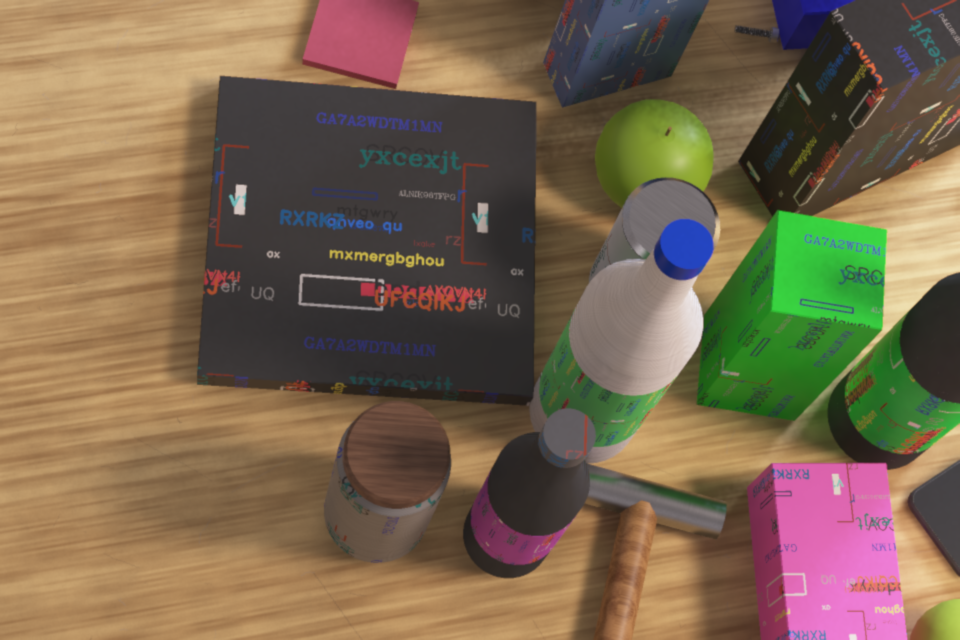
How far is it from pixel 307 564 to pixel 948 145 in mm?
570

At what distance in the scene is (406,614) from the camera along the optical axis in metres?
1.275

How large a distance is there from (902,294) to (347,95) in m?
0.427

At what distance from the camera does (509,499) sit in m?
1.159

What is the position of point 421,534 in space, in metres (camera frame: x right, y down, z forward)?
(-0.038, 0.140, 1.260)

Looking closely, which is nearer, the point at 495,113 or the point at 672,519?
the point at 672,519

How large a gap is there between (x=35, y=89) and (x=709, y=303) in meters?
0.502

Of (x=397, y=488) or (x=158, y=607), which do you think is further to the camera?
(x=158, y=607)

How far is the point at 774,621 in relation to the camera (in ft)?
4.173

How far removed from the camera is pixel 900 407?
125.7 cm

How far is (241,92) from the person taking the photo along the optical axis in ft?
4.487

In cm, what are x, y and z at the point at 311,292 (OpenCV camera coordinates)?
(-11.5, -1.9, 132.2)

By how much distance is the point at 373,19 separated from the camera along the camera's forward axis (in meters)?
1.417

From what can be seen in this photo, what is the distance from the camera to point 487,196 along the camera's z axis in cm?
136.6

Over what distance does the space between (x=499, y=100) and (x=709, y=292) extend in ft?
0.671

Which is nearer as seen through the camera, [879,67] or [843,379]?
[879,67]

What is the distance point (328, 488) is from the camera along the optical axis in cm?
124.8
